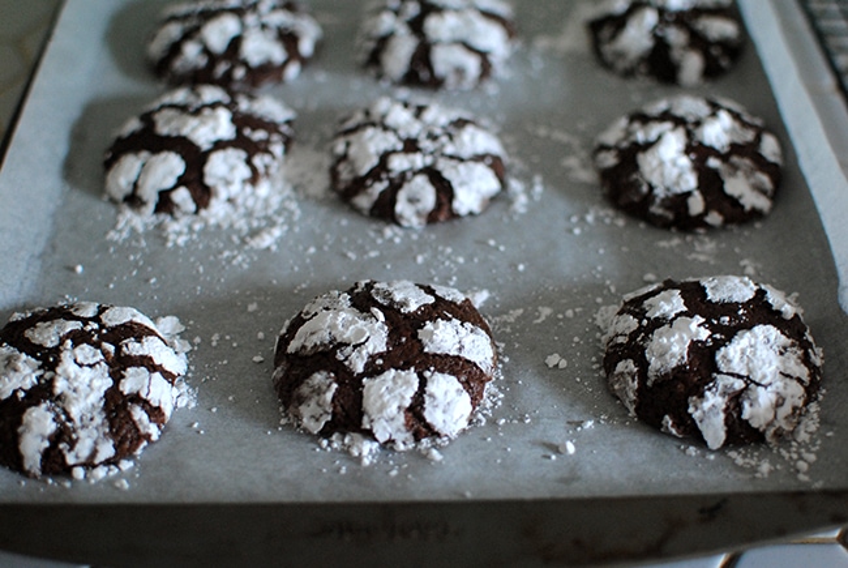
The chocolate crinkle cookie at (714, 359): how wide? ~2.1 in
